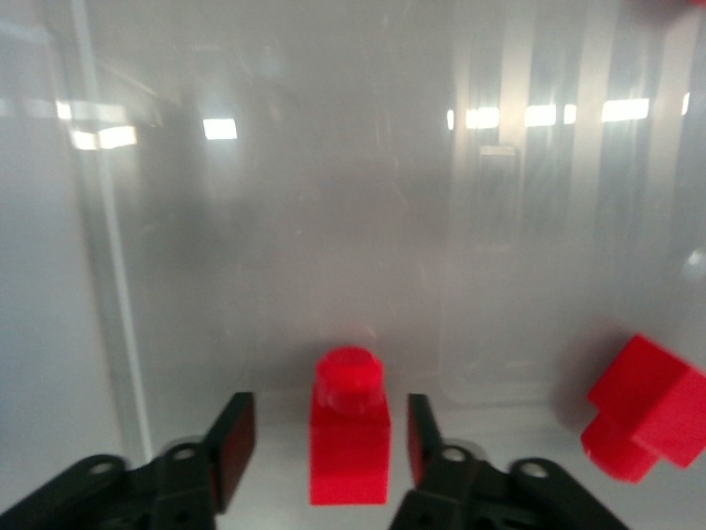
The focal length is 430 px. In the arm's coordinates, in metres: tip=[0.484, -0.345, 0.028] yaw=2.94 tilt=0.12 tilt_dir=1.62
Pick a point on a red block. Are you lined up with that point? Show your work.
Red block: at (349, 427)
Going straight down, the gripper lands at: (329, 431)
Gap right in the picture ≈ 0.007 m
Gap up in the picture ≈ 0.007 m
Picture right, in the arm's axes = (cos(yaw), sin(yaw)) = (cos(2.94), sin(2.94)) = (-0.980, 0.200)
Picture up, in the arm's axes = (-sin(yaw), cos(yaw)) = (-0.200, -0.980)
Move = gap right × picture right + gap up × picture up = 0.007 × (-0.980, 0.200) + 0.007 × (-0.200, -0.980) = (-0.008, -0.005) m
Target = tip + move = (0.484, -0.345) + (-0.008, -0.005) = (0.476, -0.350) m
Length of the move = √((-0.008)² + (-0.005)²) = 0.009 m
Lined up (within 0.02 m)? 0.009 < 0.02, so yes
